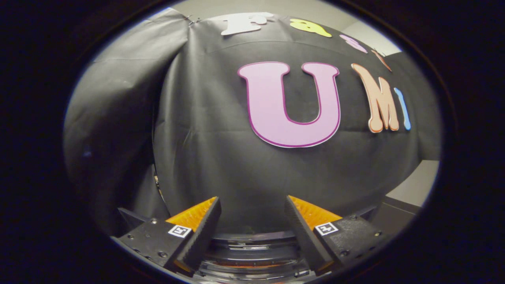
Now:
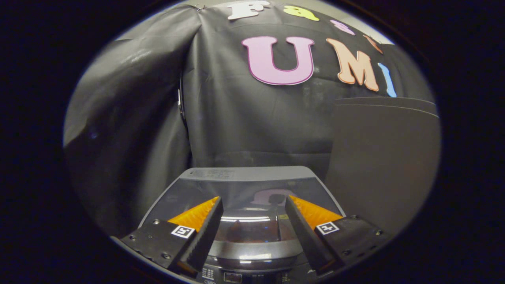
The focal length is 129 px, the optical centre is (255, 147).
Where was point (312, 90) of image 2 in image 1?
[333, 148]
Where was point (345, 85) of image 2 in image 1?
[373, 134]
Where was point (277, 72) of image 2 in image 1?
[291, 126]
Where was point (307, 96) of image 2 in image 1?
[327, 159]
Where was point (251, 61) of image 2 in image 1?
[252, 105]
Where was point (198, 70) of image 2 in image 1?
[171, 124]
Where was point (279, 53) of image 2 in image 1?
[292, 91]
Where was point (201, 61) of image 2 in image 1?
[177, 105]
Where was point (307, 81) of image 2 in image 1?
[330, 138]
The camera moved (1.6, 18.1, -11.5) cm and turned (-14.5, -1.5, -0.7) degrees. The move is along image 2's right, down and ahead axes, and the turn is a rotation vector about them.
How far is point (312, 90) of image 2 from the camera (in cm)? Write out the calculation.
In image 1: (333, 148)
Lens distortion: too large to triangulate
Depth ≈ 40.5 cm
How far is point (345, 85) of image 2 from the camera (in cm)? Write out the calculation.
In image 1: (373, 134)
Lens distortion: too large to triangulate
Depth ≈ 37.3 cm
